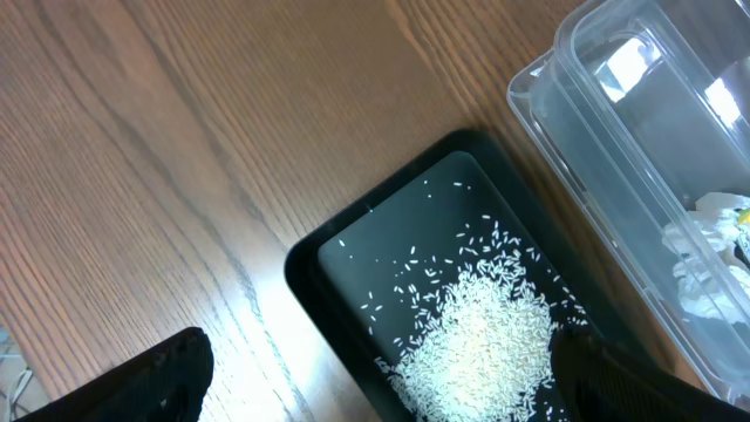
The distance from the fingertips to the black tray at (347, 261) is 23.1 centimetres.
